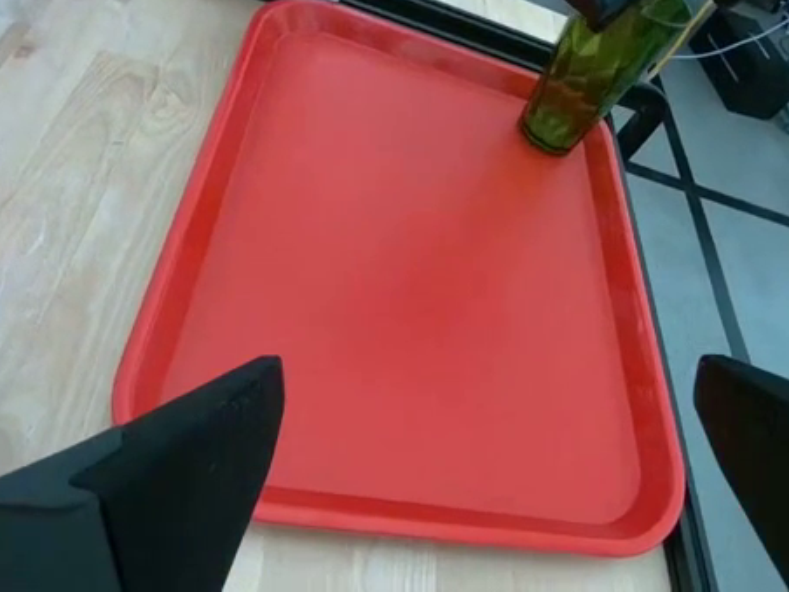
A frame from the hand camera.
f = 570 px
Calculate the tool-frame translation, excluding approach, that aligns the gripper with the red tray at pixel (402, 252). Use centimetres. The in-plane displacement from the gripper axis to the red tray at pixel (402, 252) amounts to 3.5 cm left and 7.1 cm down.
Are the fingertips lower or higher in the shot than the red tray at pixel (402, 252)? In the shot, the fingertips appear lower than the red tray at pixel (402, 252).
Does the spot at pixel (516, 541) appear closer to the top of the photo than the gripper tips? No.
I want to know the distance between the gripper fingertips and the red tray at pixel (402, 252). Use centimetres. About 30.8 cm from the red tray at pixel (402, 252).
